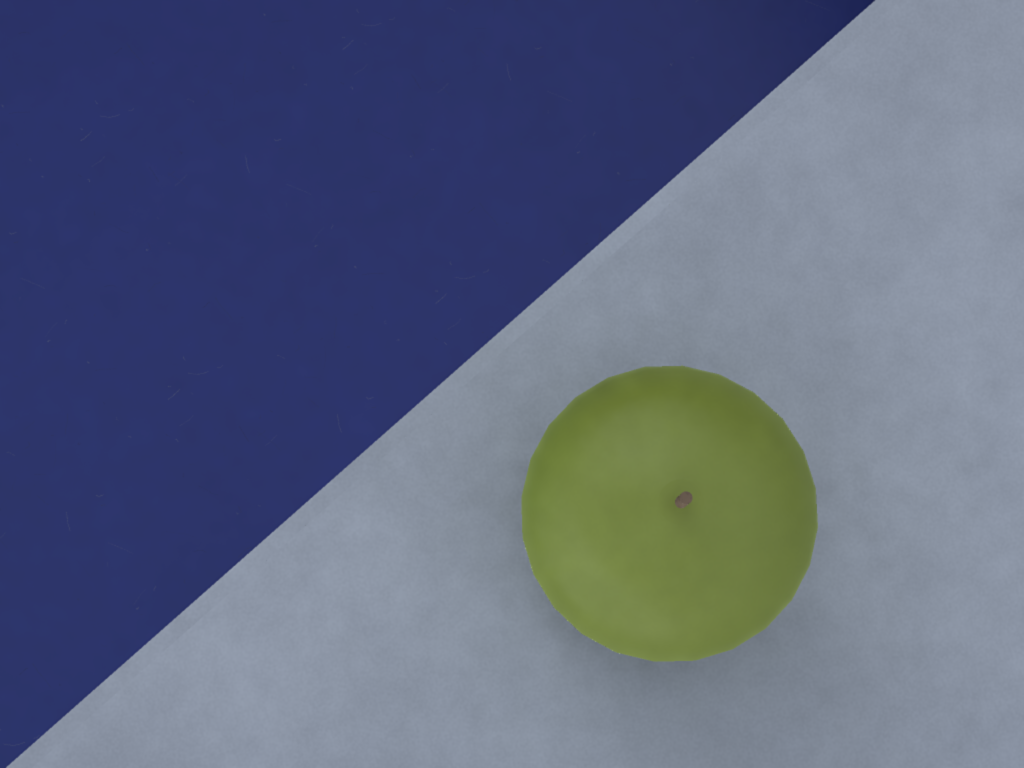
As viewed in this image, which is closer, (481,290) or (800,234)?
(800,234)

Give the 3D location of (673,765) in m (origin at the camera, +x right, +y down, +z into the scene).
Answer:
(0.037, 0.087, 0.396)

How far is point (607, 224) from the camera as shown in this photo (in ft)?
3.427

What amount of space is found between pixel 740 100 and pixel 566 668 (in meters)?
0.711

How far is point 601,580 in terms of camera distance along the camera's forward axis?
0.350 m

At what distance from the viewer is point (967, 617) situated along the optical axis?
15.78 inches

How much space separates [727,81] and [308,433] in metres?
0.333

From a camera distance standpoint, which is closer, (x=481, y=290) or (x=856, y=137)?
(x=856, y=137)

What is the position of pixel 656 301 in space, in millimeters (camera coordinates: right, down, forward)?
(34, -20, 412)

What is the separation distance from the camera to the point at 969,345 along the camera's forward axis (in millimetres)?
410

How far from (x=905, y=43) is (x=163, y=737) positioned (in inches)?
9.51

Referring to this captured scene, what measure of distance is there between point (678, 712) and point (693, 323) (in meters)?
0.091

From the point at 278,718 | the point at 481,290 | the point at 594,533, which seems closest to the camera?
the point at 594,533

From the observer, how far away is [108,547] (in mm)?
1015

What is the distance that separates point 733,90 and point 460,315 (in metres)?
0.217

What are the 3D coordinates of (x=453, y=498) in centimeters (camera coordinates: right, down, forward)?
(-1.4, 2.7, 40.5)

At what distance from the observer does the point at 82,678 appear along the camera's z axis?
39.53 inches

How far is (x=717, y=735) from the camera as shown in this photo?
0.397 metres

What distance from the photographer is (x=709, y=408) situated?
0.354 metres

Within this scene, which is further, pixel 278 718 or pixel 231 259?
pixel 231 259

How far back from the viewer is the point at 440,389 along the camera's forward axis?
40.9 centimetres

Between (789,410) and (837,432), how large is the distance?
1.2cm

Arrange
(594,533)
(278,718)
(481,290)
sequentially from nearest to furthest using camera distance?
(594,533), (278,718), (481,290)
